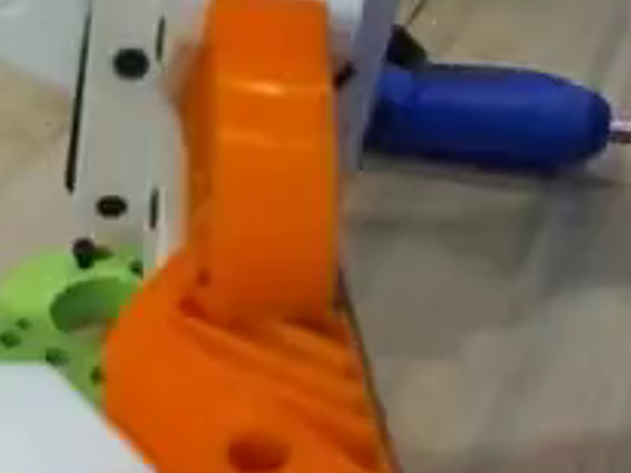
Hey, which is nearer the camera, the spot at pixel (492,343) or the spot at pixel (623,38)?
the spot at pixel (492,343)
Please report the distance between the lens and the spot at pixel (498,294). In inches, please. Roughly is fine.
18 inches
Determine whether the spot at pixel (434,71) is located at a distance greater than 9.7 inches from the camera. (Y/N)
Y
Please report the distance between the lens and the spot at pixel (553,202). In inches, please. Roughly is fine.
21 inches
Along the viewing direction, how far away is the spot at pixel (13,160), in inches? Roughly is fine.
20 inches
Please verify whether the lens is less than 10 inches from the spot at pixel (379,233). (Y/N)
N
